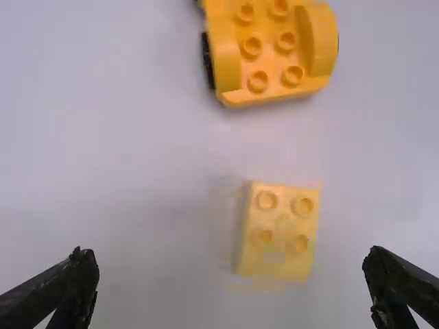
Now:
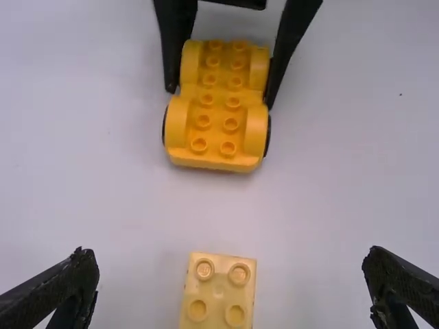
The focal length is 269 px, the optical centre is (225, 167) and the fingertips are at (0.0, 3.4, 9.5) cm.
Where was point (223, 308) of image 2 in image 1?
[287, 237]
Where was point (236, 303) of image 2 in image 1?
[300, 233]
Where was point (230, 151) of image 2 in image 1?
[296, 78]
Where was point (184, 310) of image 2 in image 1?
[248, 239]
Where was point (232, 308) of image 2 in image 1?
[296, 237]
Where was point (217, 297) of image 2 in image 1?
[281, 227]
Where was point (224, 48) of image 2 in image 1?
out of view
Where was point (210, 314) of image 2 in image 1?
[274, 243]
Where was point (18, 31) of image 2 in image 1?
out of view
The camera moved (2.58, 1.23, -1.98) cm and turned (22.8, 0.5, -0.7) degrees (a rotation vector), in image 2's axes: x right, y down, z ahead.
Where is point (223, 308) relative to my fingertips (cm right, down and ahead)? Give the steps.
Match in image 1: (287, 237)
Lens distortion: small
With the camera's turn undone = (287, 237) rotated by (-22.8, -0.5, 0.7) degrees = (296, 373)
Shift in x = 296 - 223 = 73 px
Pixels from centre = 296 - 225 = 71 px
Depth = (focal length * move right - pixels from centre * move ahead) / shift = (269 * 2.58 - 71 * (-1.98)) / 73 = (694.02 - (-140.58)) / 73 = 834.6 / 73 = 11.4 cm
Right of the camera = (x - centre x) * depth / focal length = (223 - 225) * 11.4 / 269 = -0.1 cm
Down from the camera = (y - centre y) * depth / focal length = (308 - 167) * 11.4 / 269 = 6.0 cm
From the fingertips = (right, down, depth) - fingertips = (-0.1, 6.0, 11.4) - (0.0, 3.4, 9.5) = (-0.1, 2.6, 1.9) cm
Would closing now pinch that exact spot? no
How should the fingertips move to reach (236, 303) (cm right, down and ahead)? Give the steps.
Match in image 1: (300, 233)
Lens distortion: small
With the camera's turn undone = (300, 233) rotated by (-22.8, -0.5, 0.7) degrees = (311, 367)
Shift in x = 311 - 236 = 75 px
Pixels from centre = 311 - 225 = 86 px
Depth = (focal length * move right - pixels from centre * move ahead) / shift = (269 * 2.58 - 86 * (-1.98)) / 75 = (694.02 - (-170.28)) / 75 = 864.3 / 75 = 11.5 cm
Right of the camera = (x - centre x) * depth / focal length = (236 - 225) * 11.5 / 269 = 0.5 cm
Down from the camera = (y - centre y) * depth / focal length = (303 - 167) * 11.5 / 269 = 5.8 cm
From the fingertips = (right, down, depth) - fingertips = (0.5, 5.8, 11.5) - (0.0, 3.4, 9.5) = (0.5, 2.4, 2.0) cm
Would closing now pinch that exact spot? no
